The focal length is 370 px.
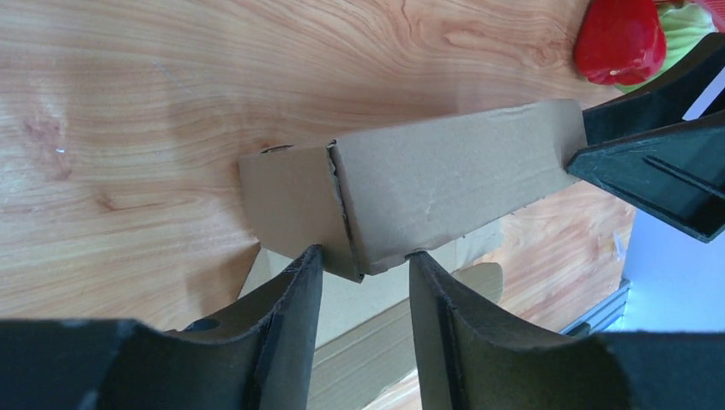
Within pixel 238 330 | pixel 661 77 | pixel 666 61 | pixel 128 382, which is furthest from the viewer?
pixel 666 61

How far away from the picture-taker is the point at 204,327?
0.228ft

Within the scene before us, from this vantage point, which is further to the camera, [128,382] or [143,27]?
[143,27]

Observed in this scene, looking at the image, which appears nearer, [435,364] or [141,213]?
[435,364]

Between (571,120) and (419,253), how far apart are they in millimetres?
144

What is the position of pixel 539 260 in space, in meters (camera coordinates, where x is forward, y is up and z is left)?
(0.445, -0.067, -0.215)

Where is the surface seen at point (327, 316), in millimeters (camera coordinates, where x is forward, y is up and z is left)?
(254, -76, 24)

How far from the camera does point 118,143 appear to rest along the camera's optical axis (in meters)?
0.162

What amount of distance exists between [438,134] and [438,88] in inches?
5.53

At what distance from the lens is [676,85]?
223mm

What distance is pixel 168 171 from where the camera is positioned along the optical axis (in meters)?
0.176

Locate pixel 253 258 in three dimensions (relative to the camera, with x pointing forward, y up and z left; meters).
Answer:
(0.212, -0.031, 0.062)

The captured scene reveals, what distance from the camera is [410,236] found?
137 mm

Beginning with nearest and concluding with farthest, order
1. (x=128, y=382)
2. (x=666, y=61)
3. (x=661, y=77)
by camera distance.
1. (x=128, y=382)
2. (x=661, y=77)
3. (x=666, y=61)

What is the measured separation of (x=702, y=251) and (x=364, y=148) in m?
0.771

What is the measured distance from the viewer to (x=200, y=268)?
0.195m

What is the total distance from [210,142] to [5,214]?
0.082 m

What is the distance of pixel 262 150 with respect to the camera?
0.663ft

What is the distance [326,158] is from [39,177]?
0.118 metres

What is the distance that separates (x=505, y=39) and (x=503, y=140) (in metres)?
0.187

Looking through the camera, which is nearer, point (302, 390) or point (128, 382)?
point (128, 382)

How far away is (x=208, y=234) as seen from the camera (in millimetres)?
194

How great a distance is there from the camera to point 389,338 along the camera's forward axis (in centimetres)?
30.1
